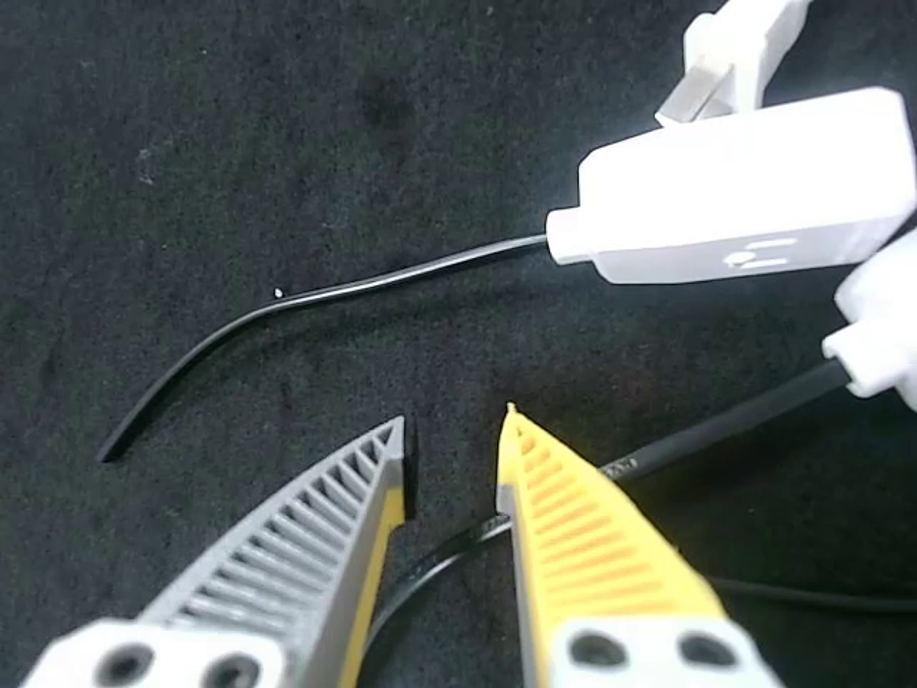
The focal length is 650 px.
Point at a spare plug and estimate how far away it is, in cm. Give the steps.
Location: (731, 58)
Edges: (685, 34), (768, 79)
Size in pixels = sqrt((768 - 685)**2 + (79 - 34)**2) = 94 px
Physical size ~ 1.8 cm
Depth = focal length * physical size / size in pixels = 650 * 1.8 / 94 = 12.4 cm
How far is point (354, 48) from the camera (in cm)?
15.8
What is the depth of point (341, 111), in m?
0.157
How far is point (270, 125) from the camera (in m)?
0.163
